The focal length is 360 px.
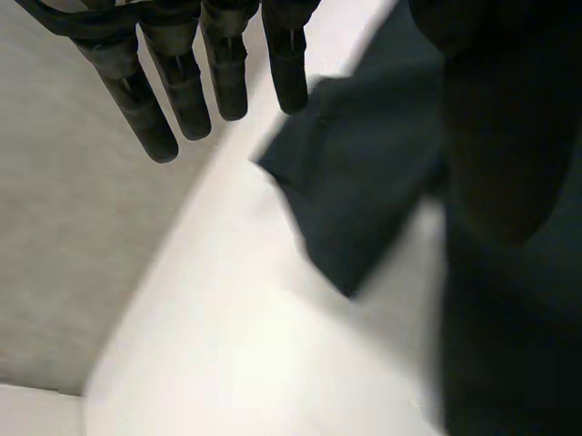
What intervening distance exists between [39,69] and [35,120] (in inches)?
3.38

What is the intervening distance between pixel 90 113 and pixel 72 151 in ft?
0.250

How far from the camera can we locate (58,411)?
633mm

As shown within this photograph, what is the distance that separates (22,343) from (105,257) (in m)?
0.205

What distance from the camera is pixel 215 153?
0.784 meters

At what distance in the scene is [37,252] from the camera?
25.21 inches

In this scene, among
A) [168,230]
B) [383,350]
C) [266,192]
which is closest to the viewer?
[383,350]

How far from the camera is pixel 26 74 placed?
59.3 centimetres

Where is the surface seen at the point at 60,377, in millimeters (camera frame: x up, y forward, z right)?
(-306, 691, -452)

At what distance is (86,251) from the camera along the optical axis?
2.242 feet

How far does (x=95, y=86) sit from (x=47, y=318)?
1.448ft

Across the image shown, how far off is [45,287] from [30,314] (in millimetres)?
55

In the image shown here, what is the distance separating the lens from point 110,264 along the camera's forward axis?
0.710m

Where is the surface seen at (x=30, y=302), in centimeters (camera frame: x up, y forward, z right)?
(-14.8, 64.7, -47.8)

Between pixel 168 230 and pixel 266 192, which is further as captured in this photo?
pixel 168 230

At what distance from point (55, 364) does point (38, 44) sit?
58.5 cm

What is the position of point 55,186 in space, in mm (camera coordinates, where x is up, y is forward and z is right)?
(62, 640, -427)

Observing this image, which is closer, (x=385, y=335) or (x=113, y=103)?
(x=385, y=335)

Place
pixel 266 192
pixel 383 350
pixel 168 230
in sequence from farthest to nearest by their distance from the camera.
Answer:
1. pixel 168 230
2. pixel 266 192
3. pixel 383 350

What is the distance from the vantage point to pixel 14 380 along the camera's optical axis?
0.650 meters

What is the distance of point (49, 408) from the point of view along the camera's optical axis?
630mm

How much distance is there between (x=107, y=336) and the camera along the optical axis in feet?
2.389

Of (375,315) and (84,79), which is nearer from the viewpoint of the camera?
(375,315)
